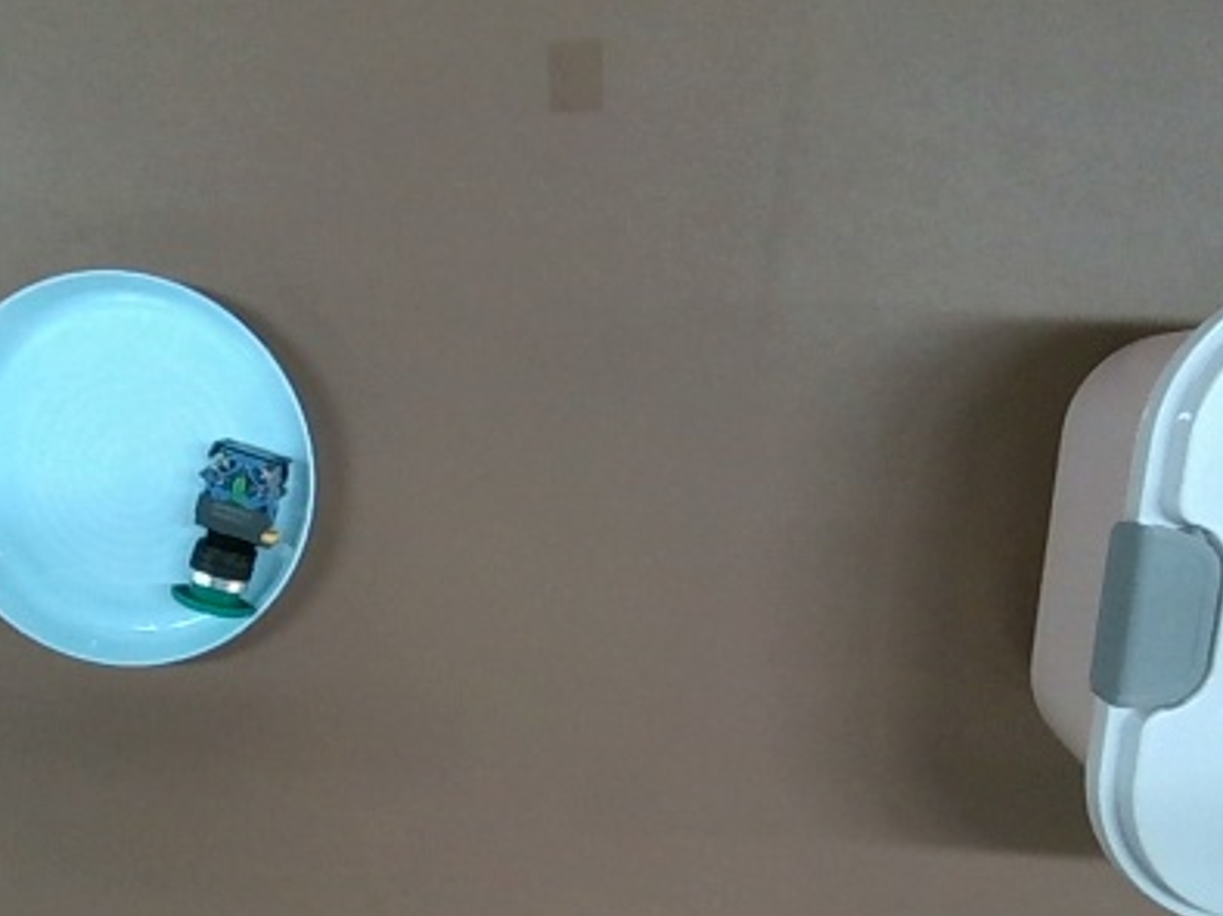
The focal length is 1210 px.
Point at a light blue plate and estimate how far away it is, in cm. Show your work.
Position in the image: (79, 405)
Edge pixels: (119, 271), (119, 662)
Apparent span = 662 − 271 = 391 px
Real span ≈ 18.4 cm
Depth = focal length × real span ÷ apparent span = 1210 × 18.4 ÷ 391 = 56.9 cm
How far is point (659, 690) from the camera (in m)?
0.586
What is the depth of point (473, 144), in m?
0.535
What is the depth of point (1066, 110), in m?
0.518
